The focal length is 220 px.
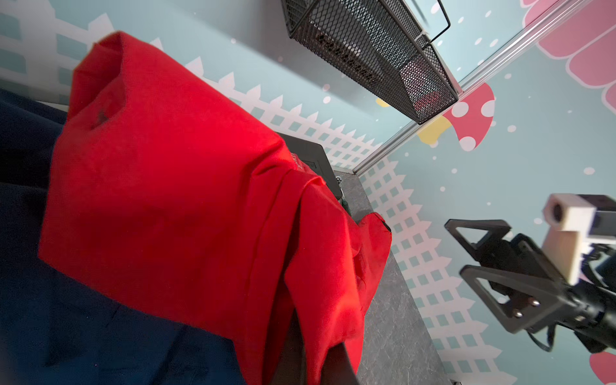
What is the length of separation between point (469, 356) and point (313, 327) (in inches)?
33.97

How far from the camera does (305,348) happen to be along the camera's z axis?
6.8 centimetres

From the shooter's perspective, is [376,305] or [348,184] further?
[348,184]

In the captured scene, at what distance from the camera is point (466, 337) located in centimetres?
65.9

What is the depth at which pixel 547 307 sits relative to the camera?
0.21 meters

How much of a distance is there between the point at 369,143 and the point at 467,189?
34.6 centimetres

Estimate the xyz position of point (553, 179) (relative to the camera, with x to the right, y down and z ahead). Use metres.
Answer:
(0.624, -0.032, 0.541)

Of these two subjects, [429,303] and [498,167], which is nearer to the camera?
[498,167]

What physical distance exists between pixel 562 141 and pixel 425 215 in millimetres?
377

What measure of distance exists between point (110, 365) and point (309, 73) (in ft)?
1.69

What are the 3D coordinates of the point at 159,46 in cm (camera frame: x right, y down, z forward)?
(-23.6, -21.8, 34.6)

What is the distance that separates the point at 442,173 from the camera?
724 mm

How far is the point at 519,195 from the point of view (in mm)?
586

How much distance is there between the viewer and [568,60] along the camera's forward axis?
530 millimetres

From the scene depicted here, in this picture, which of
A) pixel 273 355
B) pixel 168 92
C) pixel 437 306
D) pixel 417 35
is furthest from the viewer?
pixel 437 306

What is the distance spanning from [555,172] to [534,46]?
1.095 feet

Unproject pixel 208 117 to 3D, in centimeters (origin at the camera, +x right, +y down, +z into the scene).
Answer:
(-5.3, -3.8, 11.8)

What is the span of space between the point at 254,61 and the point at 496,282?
0.49 m

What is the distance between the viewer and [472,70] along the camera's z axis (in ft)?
2.15

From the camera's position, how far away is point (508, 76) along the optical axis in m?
0.61

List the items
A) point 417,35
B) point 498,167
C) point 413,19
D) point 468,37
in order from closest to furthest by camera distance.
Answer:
point 413,19 → point 417,35 → point 468,37 → point 498,167

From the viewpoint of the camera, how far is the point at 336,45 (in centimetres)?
25.2

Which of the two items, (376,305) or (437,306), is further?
(437,306)
